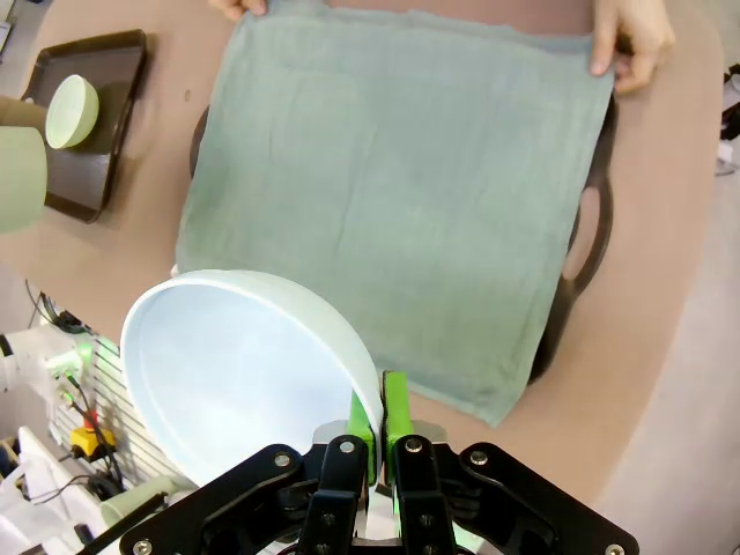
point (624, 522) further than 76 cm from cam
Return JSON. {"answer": true}
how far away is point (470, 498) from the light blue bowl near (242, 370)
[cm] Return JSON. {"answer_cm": 9.9}
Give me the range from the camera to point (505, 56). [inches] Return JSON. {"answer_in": 12.6}
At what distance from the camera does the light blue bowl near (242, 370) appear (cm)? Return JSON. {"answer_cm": 15.7}
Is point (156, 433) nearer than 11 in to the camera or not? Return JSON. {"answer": true}
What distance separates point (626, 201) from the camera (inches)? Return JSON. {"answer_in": 12.9}
